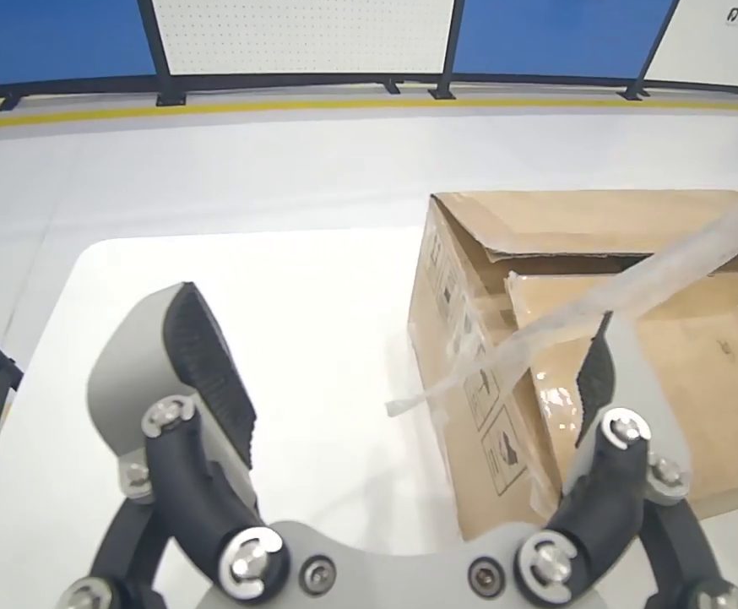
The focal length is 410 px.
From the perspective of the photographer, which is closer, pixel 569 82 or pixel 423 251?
pixel 423 251

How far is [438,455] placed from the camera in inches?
13.38

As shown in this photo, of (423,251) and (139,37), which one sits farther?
(139,37)

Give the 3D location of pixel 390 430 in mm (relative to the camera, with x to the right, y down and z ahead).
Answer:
(19, 110, 353)

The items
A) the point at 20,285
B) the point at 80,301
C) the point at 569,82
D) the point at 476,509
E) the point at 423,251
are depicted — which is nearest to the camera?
the point at 476,509

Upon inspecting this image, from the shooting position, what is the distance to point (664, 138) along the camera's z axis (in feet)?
7.44

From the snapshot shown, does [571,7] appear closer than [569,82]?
Yes

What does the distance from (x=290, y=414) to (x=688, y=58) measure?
372.4 centimetres

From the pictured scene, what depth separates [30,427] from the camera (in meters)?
0.34

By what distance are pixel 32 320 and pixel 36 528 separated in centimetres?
111.8

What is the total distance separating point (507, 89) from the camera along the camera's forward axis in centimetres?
253.2

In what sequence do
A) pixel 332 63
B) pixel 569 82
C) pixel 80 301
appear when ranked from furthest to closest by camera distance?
pixel 569 82 → pixel 332 63 → pixel 80 301

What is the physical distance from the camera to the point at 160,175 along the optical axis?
164.5 centimetres

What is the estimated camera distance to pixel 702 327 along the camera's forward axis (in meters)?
0.21

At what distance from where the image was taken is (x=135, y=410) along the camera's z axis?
0.263ft

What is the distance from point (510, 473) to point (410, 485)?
0.13 metres

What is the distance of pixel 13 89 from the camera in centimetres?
187.5

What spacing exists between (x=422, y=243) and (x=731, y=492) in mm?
248

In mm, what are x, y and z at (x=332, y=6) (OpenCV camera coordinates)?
(-187, -1470, 1924)

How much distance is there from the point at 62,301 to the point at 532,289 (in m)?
0.46

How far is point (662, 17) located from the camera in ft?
7.58

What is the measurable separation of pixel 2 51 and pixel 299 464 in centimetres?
245.6

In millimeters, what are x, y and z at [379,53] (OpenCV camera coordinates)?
(54, -1372, 2141)
